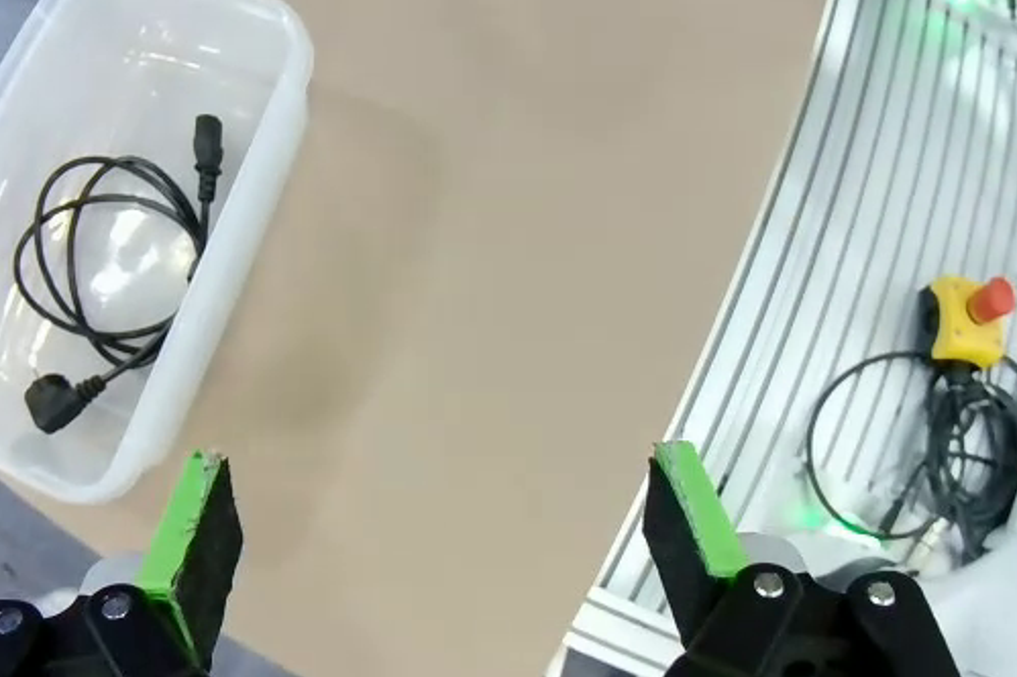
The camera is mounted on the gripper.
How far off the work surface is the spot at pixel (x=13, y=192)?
Its height is 2 inches.
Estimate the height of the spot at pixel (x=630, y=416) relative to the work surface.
Its height is 0 inches.
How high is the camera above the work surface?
It's 20 inches up.
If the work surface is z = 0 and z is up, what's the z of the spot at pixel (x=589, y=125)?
Its height is 0 inches.
